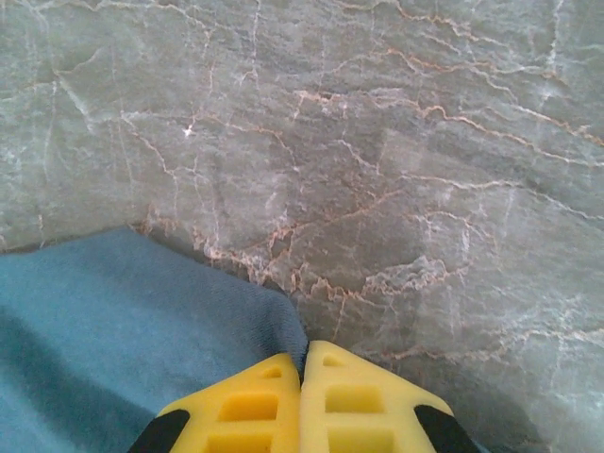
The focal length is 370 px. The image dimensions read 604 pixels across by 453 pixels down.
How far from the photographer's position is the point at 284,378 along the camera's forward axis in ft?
0.246

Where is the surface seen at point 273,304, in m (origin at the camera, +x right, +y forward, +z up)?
(-0.006, 0.097, -0.020)

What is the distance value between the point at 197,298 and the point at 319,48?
69 mm

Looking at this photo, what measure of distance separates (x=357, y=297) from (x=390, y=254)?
0.014 meters

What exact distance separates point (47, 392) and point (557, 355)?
0.141 meters

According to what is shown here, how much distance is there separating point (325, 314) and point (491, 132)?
2.40 inches

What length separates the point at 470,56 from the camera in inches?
3.33

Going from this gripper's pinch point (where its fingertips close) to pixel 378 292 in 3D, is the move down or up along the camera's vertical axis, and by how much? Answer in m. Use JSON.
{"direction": "up", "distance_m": 0.018}

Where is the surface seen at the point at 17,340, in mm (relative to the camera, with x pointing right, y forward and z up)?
(-79, 104, -32)

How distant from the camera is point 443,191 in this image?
0.091 m

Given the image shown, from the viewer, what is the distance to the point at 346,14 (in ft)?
0.278

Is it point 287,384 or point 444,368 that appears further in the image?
point 444,368

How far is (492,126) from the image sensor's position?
87 millimetres

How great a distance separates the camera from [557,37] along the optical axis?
0.083m

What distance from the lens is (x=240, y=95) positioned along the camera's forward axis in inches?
3.53

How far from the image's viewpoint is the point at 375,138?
8.9 centimetres

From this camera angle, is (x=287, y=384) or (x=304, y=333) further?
(x=304, y=333)

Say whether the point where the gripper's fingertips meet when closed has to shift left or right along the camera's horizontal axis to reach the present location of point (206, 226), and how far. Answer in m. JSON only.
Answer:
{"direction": "left", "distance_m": 0.025}

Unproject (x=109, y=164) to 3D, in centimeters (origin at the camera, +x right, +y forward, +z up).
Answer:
(-4.8, 9.5, 1.6)

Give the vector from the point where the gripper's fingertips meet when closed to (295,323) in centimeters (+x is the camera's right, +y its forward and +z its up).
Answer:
(-0.2, 0.4, 1.0)

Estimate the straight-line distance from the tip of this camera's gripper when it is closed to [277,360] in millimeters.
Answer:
12

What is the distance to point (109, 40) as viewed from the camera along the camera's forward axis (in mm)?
90

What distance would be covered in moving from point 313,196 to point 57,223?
0.070m
